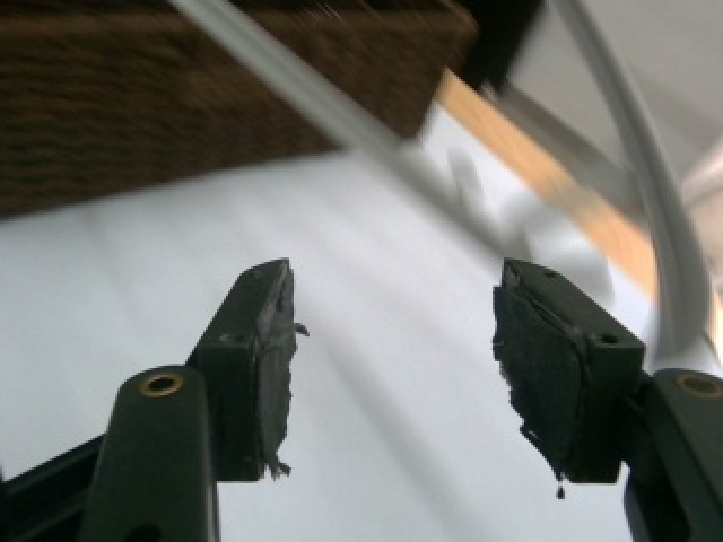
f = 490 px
Please tell me the depth of the spot at pixel (712, 256) as seen from the camera. Use centimetres. Answer in a sentence.

The spot at pixel (712, 256) is at a depth of 155.6 cm.

how far away is the spot at pixel (315, 324) from the camera in this shot
Use centimetres. Answer in a sentence.

The spot at pixel (315, 324) appears at a camera distance of 30.9 cm.

Give me the depth of the spot at pixel (57, 240). Use centimetres. Answer in a sentence.

The camera depth at the spot at pixel (57, 240) is 30.3 cm.

How far does the spot at pixel (401, 488) lie from the point of view of this shot? Use centimetres. Answer in a sentence.

Looking through the camera, the spot at pixel (401, 488) is about 25.7 cm away.

